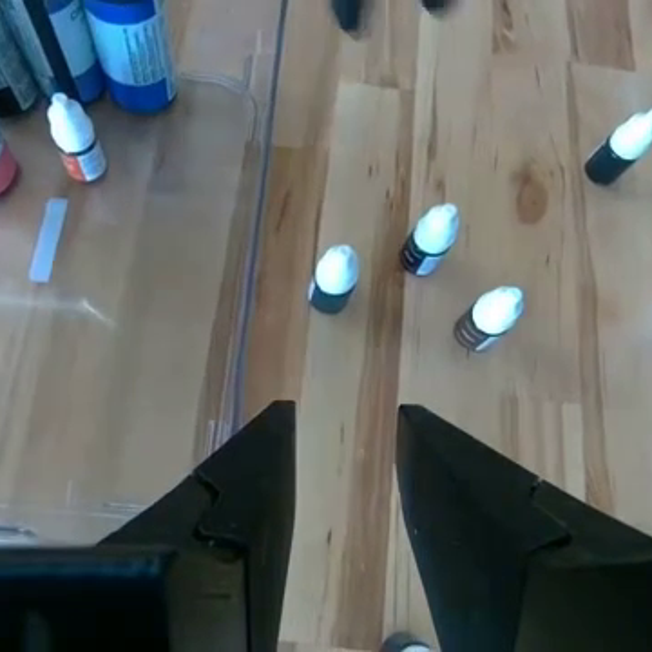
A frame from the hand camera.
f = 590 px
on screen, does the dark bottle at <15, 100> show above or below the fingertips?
Above
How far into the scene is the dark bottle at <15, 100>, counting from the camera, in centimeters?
29.1
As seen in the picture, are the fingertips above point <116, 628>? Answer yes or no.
Yes
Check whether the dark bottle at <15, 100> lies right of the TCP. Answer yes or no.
No
